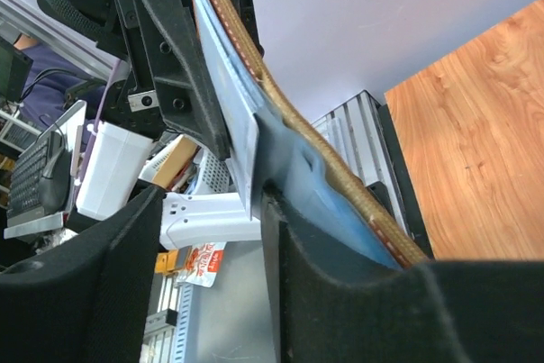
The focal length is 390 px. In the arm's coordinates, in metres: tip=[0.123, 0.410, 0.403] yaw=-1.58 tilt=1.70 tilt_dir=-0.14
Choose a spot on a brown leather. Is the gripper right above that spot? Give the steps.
Brown leather: pixel (347, 183)
Going straight down, the gripper lands: below the picture
Offset right in the picture ≈ 0.053 m
Offset up in the picture ≈ -0.035 m (as if seen from straight overhead; perspective puts the point's pixel above the landing spot)
Picture right, in the arm's axes = (cos(yaw), sin(yaw)) = (cos(-1.58), sin(-1.58)) = (-0.009, -1.000)
Picture up, in the arm's axes = (-sin(yaw), cos(yaw)) = (1.000, -0.009)
Move = offset right × picture right + offset up × picture up = 0.053 × (-0.009, -1.000) + (-0.035) × (1.000, -0.009) = (-0.035, -0.053) m
New position = tip + move = (0.123, 0.410) + (-0.035, -0.053) = (0.088, 0.357) m
Length of the move = √((-0.035)² + (-0.053)²) = 0.064 m
Lined up (within 0.02 m)? 0.064 ≥ 0.02, so no
